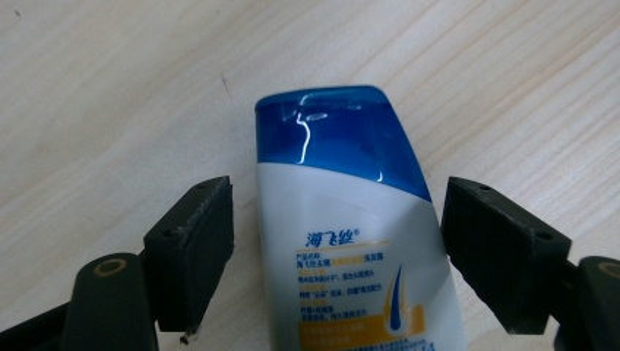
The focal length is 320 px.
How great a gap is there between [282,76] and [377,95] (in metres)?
0.05

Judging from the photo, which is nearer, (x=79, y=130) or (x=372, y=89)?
(x=372, y=89)

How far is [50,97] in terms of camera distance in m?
0.13

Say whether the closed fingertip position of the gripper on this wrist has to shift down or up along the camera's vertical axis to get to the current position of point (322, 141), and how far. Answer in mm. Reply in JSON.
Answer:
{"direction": "up", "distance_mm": 17}

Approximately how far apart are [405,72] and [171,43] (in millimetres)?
94

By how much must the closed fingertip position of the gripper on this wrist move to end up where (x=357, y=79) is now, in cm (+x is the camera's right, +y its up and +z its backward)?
(0.9, 4.5, -1.2)

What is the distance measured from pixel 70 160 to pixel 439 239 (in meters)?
0.14

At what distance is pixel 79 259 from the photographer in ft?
0.40

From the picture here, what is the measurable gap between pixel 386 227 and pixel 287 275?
1.19 inches

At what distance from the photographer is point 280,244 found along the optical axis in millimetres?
88

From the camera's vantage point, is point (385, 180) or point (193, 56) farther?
point (193, 56)

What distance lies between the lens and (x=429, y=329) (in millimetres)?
88

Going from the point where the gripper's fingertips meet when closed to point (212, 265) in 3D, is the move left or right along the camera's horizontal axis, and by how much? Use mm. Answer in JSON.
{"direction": "left", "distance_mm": 34}

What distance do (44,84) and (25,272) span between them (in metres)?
0.07

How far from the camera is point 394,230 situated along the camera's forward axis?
3.45 inches

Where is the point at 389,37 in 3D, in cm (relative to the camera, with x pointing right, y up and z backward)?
(3.2, 5.5, -12.6)

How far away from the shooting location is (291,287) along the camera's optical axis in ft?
0.28

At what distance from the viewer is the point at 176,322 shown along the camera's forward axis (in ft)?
0.22

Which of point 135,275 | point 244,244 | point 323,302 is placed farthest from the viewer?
point 244,244

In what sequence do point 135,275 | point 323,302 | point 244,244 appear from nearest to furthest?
point 135,275, point 323,302, point 244,244

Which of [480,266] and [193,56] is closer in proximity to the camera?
[480,266]

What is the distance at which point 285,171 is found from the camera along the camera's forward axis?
0.09 metres

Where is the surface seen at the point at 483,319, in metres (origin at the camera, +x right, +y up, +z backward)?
(0.065, -0.054, -0.119)

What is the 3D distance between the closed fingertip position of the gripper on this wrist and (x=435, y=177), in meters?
0.04

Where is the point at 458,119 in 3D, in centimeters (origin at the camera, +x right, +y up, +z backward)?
(5.8, 2.2, -12.4)

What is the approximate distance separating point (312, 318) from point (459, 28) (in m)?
0.12

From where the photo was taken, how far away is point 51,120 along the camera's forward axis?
0.12m
